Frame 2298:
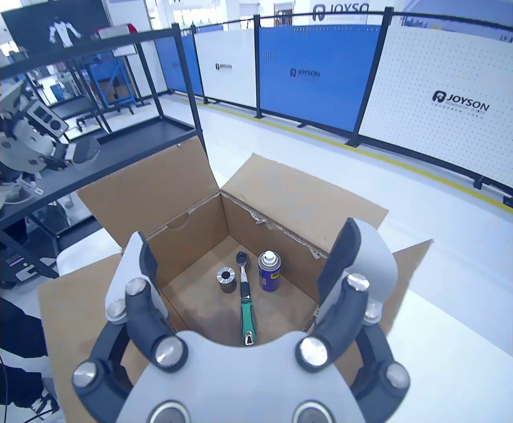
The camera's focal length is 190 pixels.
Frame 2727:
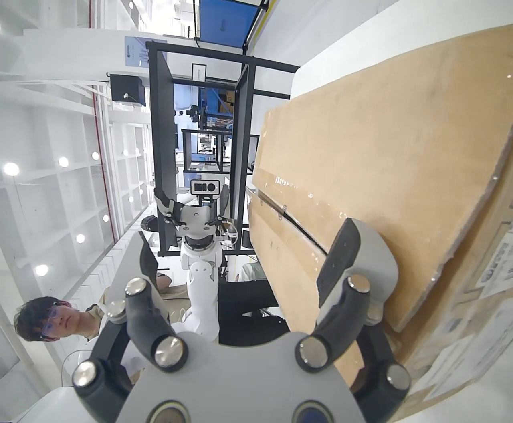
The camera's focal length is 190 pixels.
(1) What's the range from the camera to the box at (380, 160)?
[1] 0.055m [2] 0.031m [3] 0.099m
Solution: 3
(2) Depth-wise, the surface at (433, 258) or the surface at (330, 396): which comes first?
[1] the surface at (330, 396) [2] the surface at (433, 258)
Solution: 1
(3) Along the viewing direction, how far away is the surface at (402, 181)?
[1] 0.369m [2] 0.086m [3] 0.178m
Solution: 2
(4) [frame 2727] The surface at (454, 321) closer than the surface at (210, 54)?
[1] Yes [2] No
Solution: 1
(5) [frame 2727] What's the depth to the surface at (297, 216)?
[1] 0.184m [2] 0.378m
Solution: 1
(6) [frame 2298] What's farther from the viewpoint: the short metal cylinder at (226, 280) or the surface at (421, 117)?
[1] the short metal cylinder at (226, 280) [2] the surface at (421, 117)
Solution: 2
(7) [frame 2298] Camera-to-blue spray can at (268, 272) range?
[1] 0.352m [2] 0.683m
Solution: 1
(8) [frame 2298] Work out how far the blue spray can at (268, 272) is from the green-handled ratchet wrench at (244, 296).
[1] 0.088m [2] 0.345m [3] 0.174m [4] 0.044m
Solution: 1
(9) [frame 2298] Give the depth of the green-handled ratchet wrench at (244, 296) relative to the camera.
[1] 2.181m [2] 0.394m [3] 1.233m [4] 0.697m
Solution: 2
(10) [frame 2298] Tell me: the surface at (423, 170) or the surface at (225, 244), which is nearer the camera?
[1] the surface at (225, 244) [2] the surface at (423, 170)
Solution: 1
